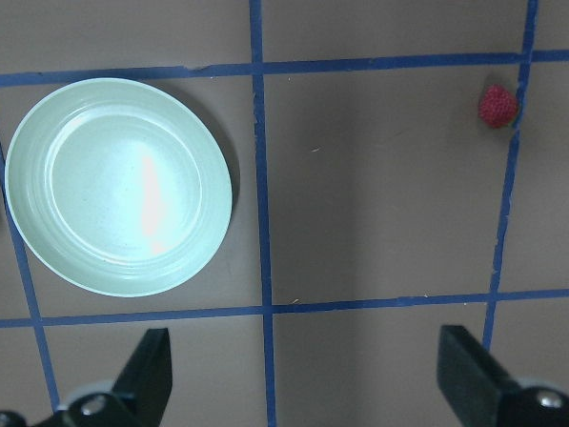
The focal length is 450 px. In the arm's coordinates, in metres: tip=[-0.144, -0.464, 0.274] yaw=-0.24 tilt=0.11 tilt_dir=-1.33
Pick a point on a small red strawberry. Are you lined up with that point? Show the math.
Small red strawberry: pixel (497, 109)
Going straight down, the gripper lands at: (274, 180)
Gap right in the image ≈ 0.192 m
Gap up in the image ≈ 0.064 m
Image right, in the arm's axes = (cos(yaw), sin(yaw)) = (cos(-0.24), sin(-0.24)) = (0.971, -0.238)
Image up, in the arm's axes = (-sin(yaw), cos(yaw)) = (0.238, 0.971)
Move = gap right × image right + gap up × image up = 0.192 × (0.971, -0.238) + 0.064 × (0.238, 0.971) = (0.202, 0.016) m
New position = tip + move = (-0.144, -0.464) + (0.202, 0.016) = (0.058, -0.448) m
Distance to move = √(0.202² + 0.016²) = 0.203 m
Lined up (within 0.02 m)? 0.203 ≥ 0.02, so no
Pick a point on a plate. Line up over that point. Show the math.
Plate: pixel (118, 191)
Going straight down, the gripper lands at: (274, 180)
Gap right in the image ≈ -0.147 m
Gap up in the image ≈ -0.005 m
Image right, in the arm's axes = (cos(yaw), sin(yaw)) = (cos(-0.24), sin(-0.24)) = (0.971, -0.238)
Image up, in the arm's axes = (-sin(yaw), cos(yaw)) = (0.238, 0.971)
Move = gap right × image right + gap up × image up = -0.147 × (0.971, -0.238) + (-0.005) × (0.238, 0.971) = (-0.144, 0.030) m
New position = tip + move = (-0.144, -0.464) + (-0.144, 0.030) = (-0.288, -0.434) m
Distance to move = √((-0.144)² + 0.030²) = 0.147 m
Lined up before moving (within 0.02 m)? 0.147 ≥ 0.02, so no
